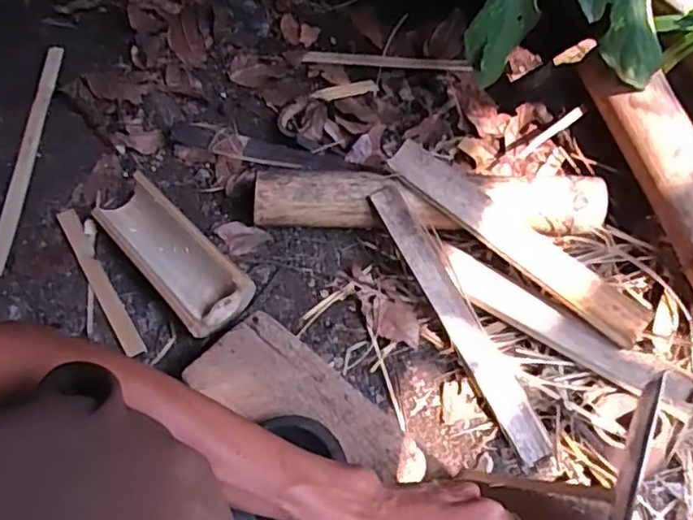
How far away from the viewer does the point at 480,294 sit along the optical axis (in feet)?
2.54

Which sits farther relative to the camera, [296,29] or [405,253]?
[296,29]

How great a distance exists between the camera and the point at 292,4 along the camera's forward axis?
3.416ft

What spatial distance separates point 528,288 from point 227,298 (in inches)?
14.69

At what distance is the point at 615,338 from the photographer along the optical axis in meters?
0.72

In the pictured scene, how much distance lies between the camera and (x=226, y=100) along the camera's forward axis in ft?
3.10

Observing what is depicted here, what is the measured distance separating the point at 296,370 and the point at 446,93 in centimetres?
52.9

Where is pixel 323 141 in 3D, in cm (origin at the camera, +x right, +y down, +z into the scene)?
(-3.3, -16.9, 88.7)

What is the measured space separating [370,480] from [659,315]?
497 millimetres

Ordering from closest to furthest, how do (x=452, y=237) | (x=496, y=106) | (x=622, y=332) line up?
(x=622, y=332), (x=452, y=237), (x=496, y=106)

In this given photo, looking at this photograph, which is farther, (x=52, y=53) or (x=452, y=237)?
(x=52, y=53)

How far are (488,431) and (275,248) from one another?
0.34 m

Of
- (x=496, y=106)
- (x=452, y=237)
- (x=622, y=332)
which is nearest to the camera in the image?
(x=622, y=332)

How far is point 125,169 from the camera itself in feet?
2.86

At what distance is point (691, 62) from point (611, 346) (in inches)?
15.25

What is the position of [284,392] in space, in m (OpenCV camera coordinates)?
(-0.067, 0.144, 0.672)

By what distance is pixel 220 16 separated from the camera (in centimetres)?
102.3

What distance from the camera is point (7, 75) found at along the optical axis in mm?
934

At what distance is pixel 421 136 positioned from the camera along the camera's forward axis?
91.3 cm

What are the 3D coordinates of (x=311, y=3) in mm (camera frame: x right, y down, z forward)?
(-59, -432, 1048)

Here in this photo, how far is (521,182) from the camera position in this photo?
796mm

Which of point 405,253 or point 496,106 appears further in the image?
point 496,106

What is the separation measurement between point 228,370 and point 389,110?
0.46 m
